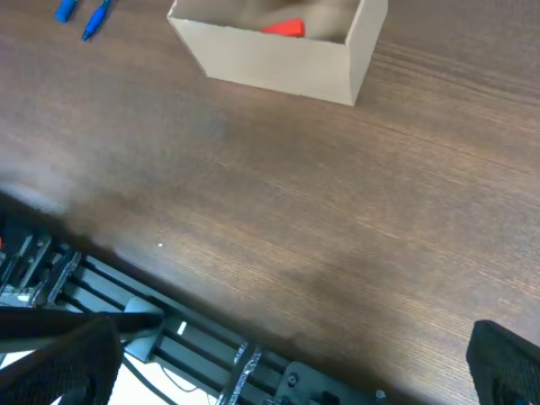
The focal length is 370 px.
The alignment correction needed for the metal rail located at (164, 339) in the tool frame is 13.1 centimeters to the left and 20.2 centimeters down.
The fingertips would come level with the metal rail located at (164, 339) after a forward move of 19.8 centimeters.
